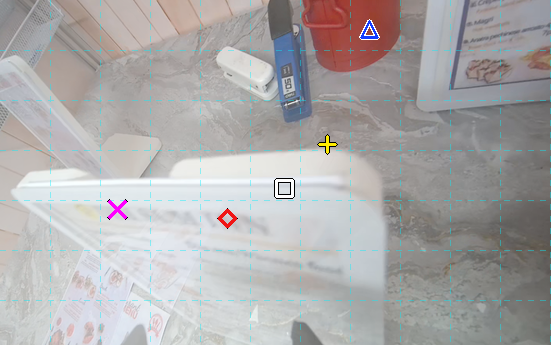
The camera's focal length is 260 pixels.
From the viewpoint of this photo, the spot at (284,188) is six centimetres away.
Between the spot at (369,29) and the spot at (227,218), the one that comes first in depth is the spot at (227,218).
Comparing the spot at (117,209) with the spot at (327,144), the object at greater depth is the spot at (327,144).
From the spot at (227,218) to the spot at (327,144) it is twenty-five centimetres.
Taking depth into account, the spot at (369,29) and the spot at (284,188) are twenty-nine centimetres apart.
